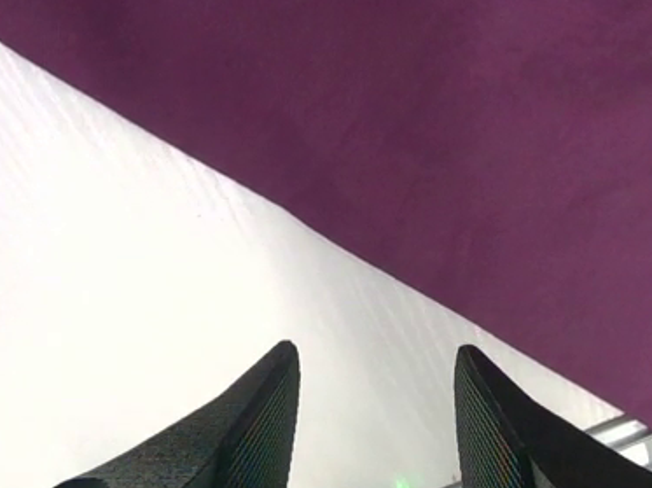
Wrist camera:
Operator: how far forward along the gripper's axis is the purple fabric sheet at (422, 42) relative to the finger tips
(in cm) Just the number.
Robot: 9.8
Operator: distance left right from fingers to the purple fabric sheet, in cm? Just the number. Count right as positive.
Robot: 1.3
